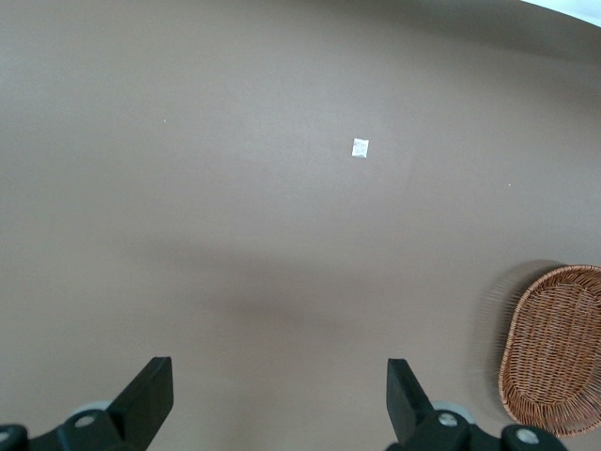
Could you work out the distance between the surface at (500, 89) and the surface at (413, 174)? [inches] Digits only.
8

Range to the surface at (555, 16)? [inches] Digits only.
23

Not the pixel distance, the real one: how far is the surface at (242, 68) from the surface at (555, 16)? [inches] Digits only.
20

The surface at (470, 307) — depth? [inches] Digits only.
25

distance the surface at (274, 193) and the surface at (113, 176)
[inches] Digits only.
10

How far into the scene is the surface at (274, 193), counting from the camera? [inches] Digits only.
23

